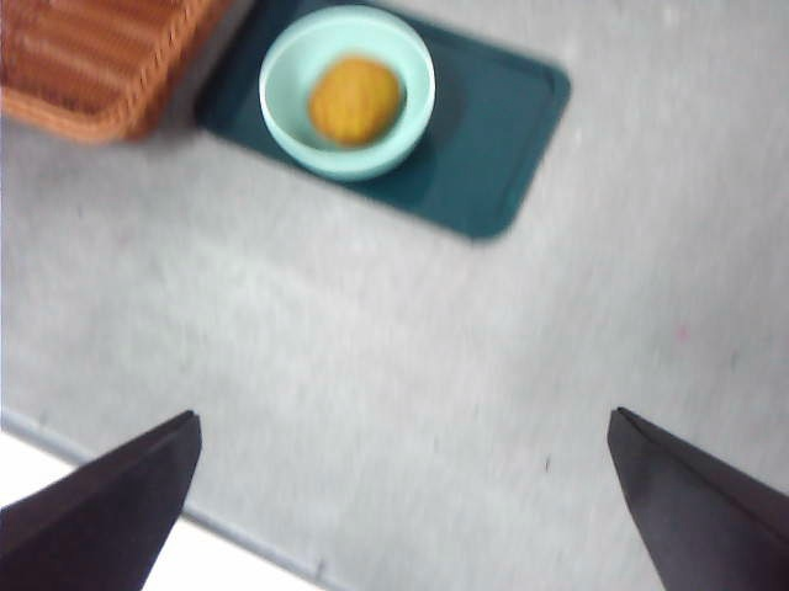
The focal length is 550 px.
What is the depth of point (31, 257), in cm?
41.6
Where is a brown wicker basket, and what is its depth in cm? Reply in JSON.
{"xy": [86, 63], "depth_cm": 44.6}
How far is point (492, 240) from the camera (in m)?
0.41
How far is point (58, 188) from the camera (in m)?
0.43
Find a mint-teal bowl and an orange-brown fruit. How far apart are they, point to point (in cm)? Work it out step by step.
Mint-teal bowl: pixel (286, 74), depth: about 39.7 cm
Orange-brown fruit: pixel (355, 101), depth: about 38.7 cm
Difference in the image plane: about 5.5 cm
Depth difference = 39.7 - 38.7 = 1.0 cm
Straight-line distance = sqrt(difference in the image plane^2 + depth difference^2) = sqrt(5.5^2 + 1.0^2) = 5.6 cm
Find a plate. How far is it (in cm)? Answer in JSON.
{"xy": [493, 137], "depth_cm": 42.9}
